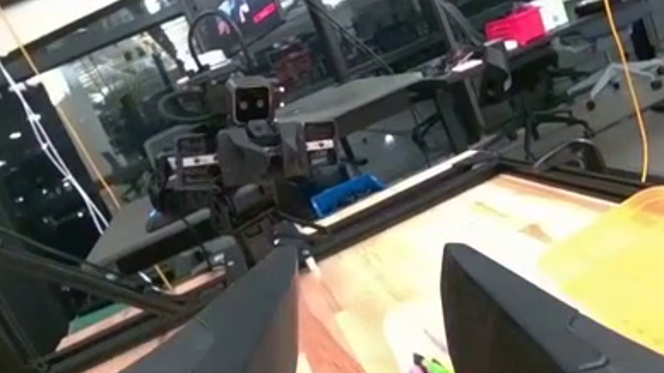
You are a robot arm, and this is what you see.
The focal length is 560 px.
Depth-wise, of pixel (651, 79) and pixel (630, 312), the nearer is pixel (630, 312).
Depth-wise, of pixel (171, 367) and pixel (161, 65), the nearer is pixel (171, 367).
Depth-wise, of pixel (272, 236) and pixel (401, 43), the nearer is pixel (272, 236).
